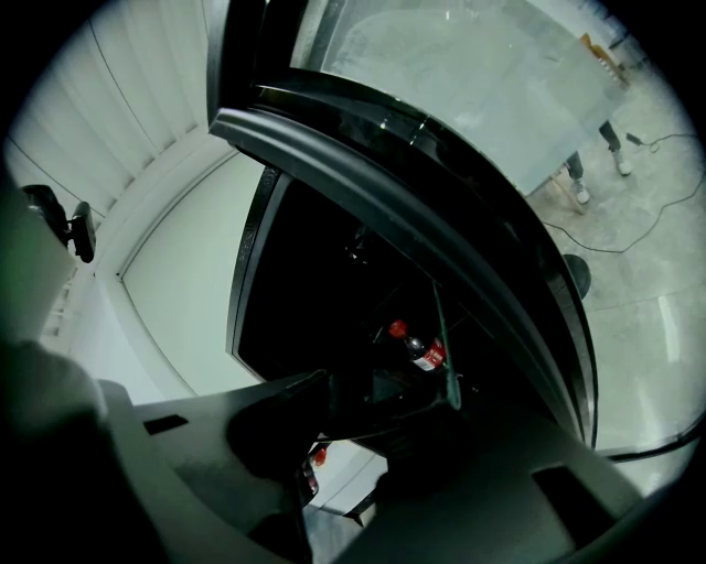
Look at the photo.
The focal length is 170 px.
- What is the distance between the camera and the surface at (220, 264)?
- Its depth is about 33.8 inches.
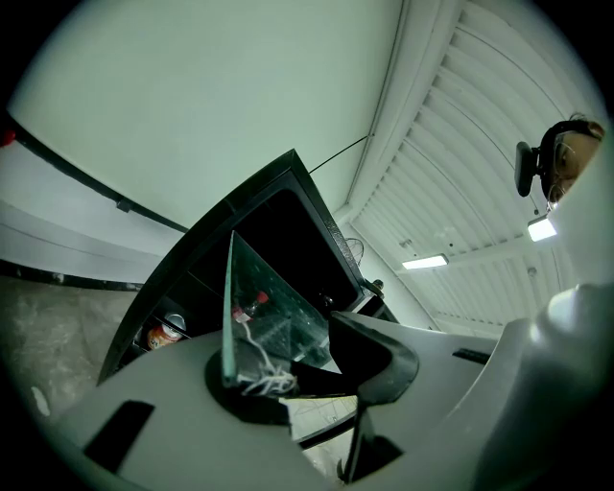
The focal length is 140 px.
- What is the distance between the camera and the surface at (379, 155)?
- Its depth is about 59.7 inches.
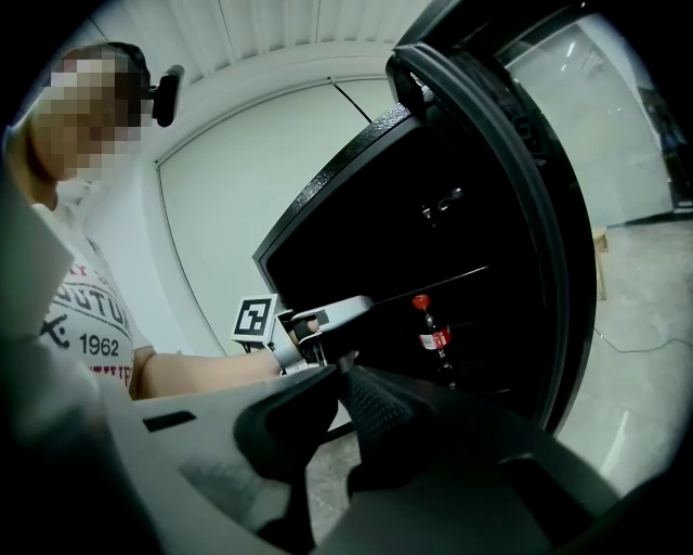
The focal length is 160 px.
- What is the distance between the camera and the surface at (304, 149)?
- Its depth is about 34.7 inches.
